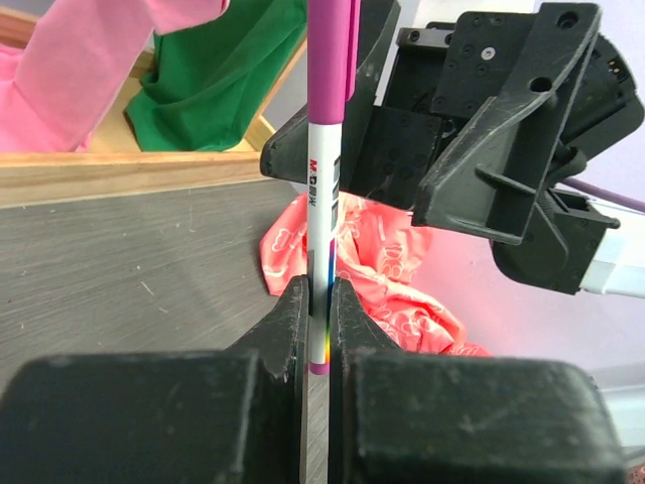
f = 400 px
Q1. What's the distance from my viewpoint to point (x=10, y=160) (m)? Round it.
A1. Approximately 0.31 m

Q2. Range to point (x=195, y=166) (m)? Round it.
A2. Approximately 0.49 m

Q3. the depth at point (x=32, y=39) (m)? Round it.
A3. Approximately 0.31 m

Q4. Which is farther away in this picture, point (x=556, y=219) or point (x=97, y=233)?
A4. Point (x=97, y=233)

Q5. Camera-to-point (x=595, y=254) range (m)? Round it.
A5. Approximately 0.26 m

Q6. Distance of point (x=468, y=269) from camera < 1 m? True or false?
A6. True

